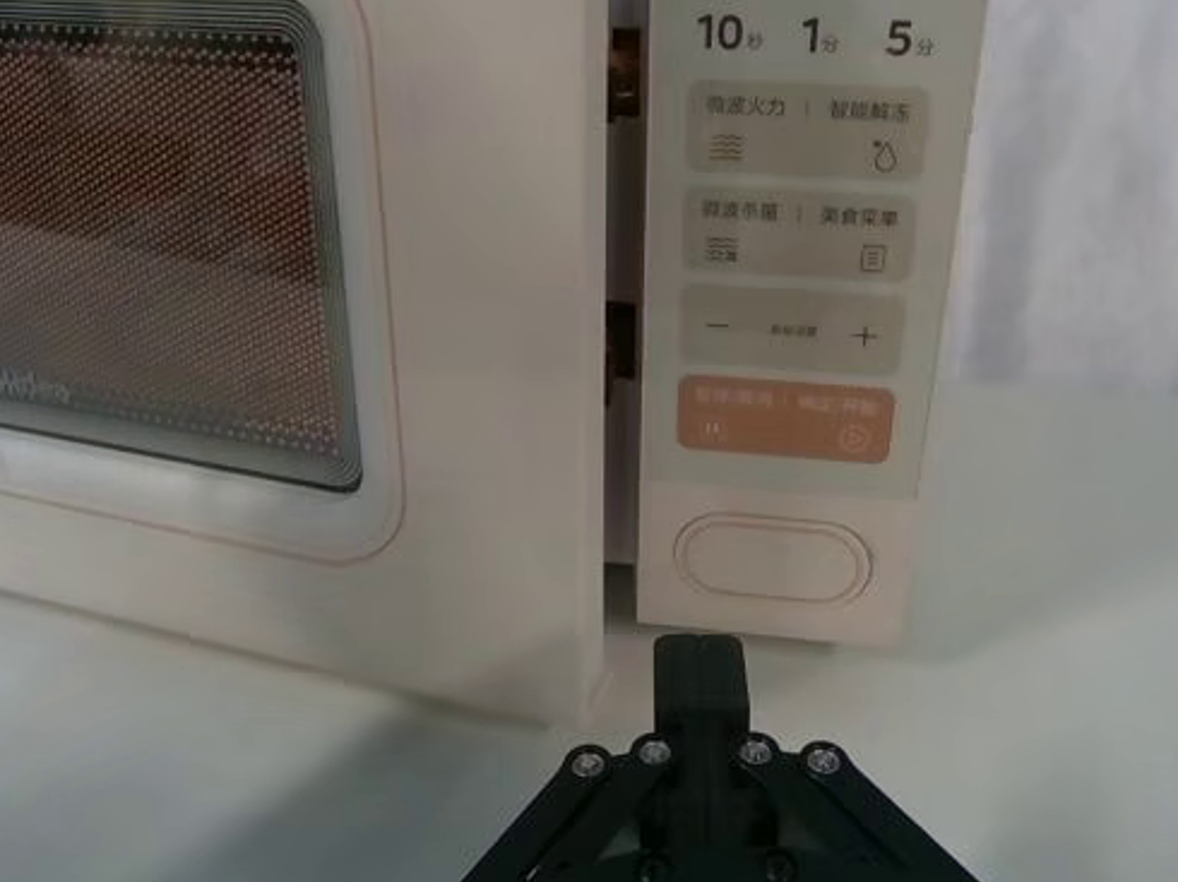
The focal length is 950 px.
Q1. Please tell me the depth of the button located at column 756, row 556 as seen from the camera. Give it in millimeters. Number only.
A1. 281

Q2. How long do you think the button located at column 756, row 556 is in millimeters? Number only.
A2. 57

